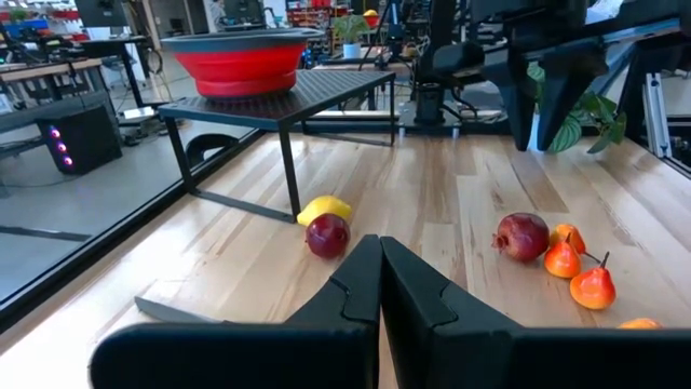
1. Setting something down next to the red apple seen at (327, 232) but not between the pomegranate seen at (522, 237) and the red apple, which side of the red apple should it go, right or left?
left
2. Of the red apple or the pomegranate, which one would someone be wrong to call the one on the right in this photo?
the red apple
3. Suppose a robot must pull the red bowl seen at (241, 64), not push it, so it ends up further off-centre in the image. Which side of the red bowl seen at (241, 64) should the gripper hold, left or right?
left
